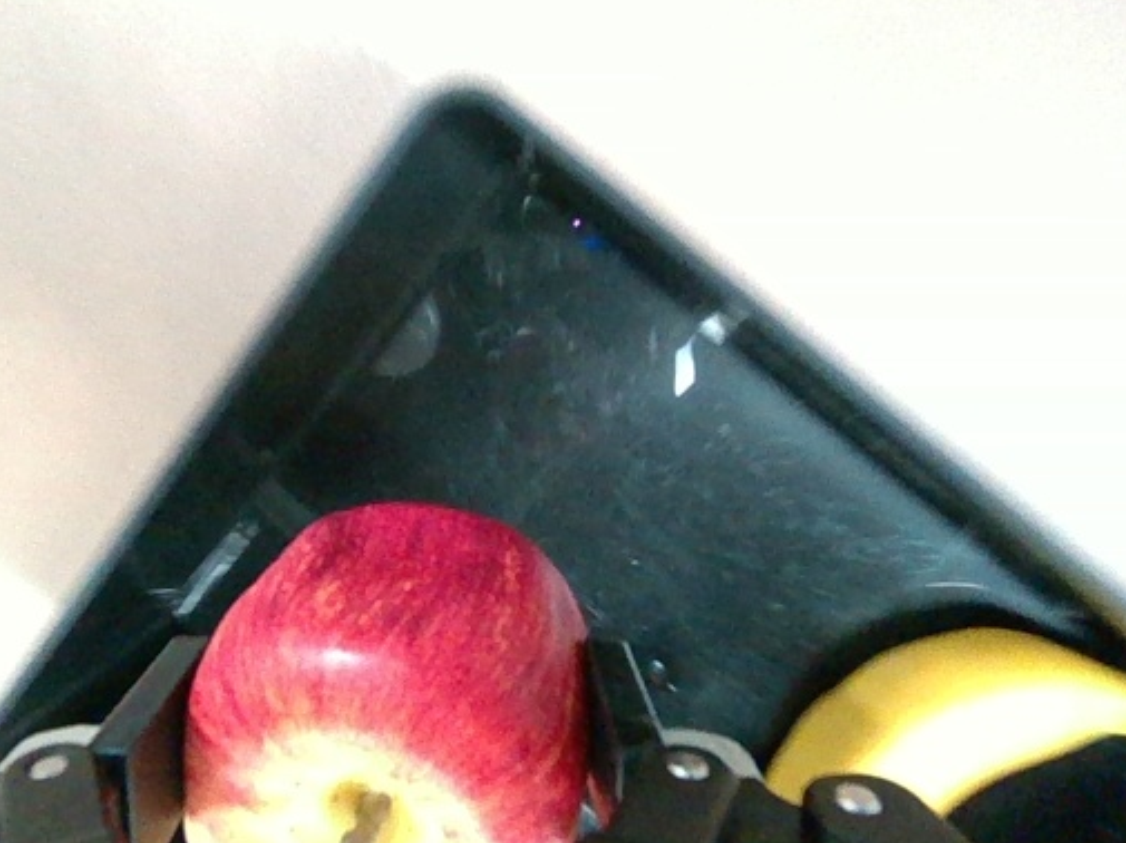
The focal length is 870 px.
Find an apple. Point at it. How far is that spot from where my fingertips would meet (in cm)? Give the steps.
Where the fingertips would meet: at (396, 704), depth: about 16.4 cm
Apple: at (386, 719), depth: about 12.5 cm
Ahead = object depth - fingertip depth = 12.5 - 16.4 = -3.9 cm
Right of the fingertips: about 0.1 cm
Down from the fingertips: about -1.3 cm
Straight-line distance = sqrt(ahead^2 + right^2 + down^2) = sqrt((-3.9)^2 + 0.1^2 + (-1.3)^2) = 4.1 cm
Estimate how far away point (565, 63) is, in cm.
27.4
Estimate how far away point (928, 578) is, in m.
0.28
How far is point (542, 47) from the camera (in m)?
0.28
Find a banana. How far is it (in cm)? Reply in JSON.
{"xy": [966, 708], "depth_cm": 25.4}
